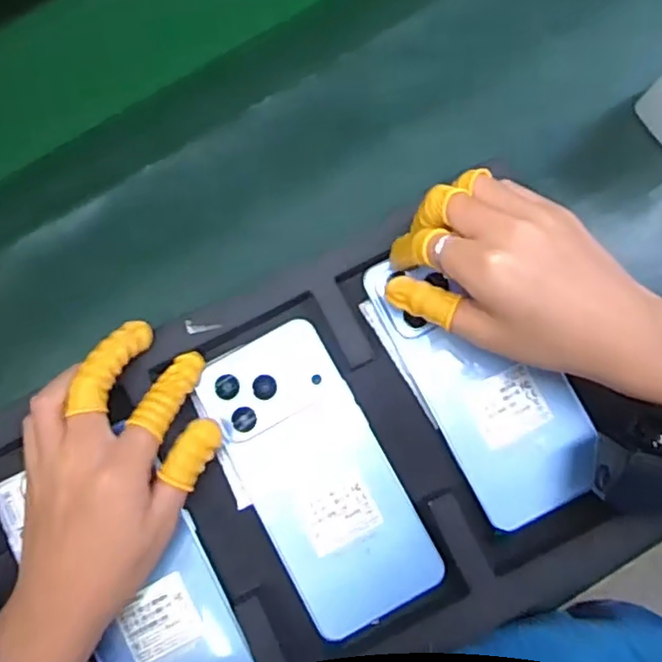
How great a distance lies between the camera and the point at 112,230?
1.299ft

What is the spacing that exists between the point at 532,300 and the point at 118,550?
225 millimetres

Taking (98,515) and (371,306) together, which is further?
(371,306)

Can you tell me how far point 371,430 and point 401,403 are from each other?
2.3 centimetres

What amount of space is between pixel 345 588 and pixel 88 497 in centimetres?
14.4

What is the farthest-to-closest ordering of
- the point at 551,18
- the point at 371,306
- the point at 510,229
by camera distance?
1. the point at 551,18
2. the point at 371,306
3. the point at 510,229

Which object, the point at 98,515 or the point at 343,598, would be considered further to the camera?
the point at 343,598

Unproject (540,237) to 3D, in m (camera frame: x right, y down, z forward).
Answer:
(0.096, -0.043, 0.283)

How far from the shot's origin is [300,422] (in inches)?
13.63

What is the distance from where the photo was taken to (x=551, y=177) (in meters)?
0.39

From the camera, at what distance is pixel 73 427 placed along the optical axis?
0.31m

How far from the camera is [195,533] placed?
0.34m

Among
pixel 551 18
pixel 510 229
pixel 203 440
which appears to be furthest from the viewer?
pixel 551 18

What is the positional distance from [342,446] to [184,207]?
192mm

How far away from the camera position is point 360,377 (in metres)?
0.35

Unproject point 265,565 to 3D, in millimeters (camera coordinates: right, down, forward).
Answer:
(-36, 129, 340)

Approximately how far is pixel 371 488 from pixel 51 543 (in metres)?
0.16

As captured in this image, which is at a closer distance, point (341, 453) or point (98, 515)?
point (98, 515)

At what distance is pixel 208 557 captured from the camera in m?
0.34

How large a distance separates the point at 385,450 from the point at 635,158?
23.9 cm

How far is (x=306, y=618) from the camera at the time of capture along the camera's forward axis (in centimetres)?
33.1

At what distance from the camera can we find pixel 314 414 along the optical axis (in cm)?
34.7

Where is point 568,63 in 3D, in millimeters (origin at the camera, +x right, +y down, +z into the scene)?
(153, -172, 396)
